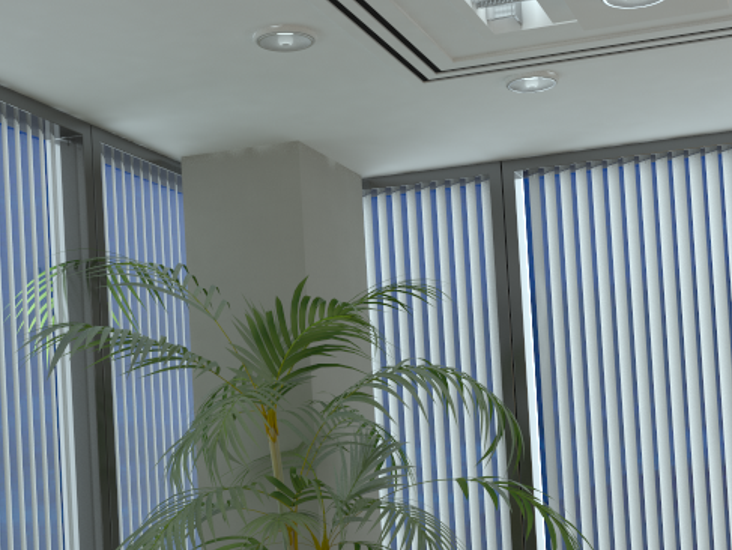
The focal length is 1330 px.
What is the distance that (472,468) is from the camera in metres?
6.72

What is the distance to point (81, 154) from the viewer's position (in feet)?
18.9

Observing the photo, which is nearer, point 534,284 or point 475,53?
point 475,53

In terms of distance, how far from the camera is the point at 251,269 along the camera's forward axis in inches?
246

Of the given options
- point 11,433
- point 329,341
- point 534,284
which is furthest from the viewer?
point 534,284

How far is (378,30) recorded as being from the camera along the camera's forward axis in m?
4.78

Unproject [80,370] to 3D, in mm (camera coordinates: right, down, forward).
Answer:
(-1187, 405, 5639)

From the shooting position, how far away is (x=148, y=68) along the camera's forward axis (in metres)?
5.14

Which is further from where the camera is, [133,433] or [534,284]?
[534,284]

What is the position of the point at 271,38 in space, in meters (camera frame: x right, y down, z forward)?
(-0.32, -0.81, 4.79)

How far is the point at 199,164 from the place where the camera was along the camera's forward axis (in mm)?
6407

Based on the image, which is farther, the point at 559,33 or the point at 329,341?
the point at 329,341

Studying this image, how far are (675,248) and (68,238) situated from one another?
2.89 m

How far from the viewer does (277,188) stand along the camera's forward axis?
6.25m

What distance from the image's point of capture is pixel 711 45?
5.11 metres

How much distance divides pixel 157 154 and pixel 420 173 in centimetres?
137

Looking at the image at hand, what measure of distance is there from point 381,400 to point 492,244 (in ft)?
3.27

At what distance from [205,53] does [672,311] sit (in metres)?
2.72

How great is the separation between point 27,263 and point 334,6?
1.82m

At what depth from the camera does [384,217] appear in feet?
23.2

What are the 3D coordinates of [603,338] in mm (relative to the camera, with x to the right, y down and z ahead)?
(1189, 317, 6581)

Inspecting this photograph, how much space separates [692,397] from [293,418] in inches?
76.7

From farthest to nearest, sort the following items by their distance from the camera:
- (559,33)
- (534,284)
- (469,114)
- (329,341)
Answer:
(534,284), (329,341), (469,114), (559,33)
